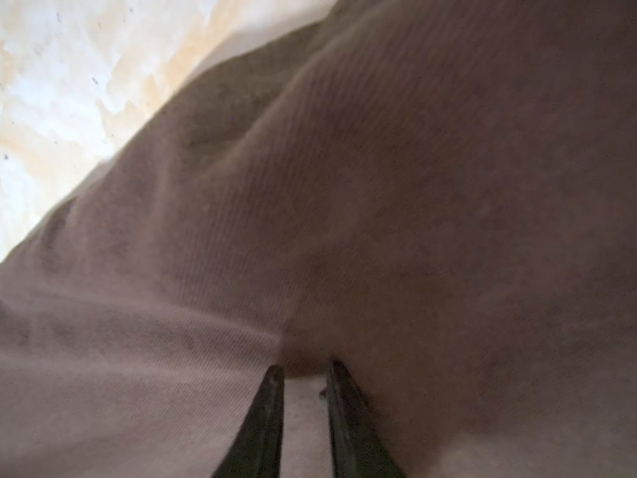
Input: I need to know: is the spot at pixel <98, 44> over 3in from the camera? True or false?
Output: True.
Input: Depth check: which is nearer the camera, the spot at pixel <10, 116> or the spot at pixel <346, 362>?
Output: spot at pixel <346, 362>
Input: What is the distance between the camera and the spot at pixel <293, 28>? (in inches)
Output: 3.2
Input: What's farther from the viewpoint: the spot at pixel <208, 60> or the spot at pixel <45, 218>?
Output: spot at pixel <45, 218>
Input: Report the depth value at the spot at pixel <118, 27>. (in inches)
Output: 3.7
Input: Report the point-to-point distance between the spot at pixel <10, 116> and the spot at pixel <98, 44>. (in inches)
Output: 2.5
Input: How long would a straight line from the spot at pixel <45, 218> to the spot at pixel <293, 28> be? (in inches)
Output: 5.6
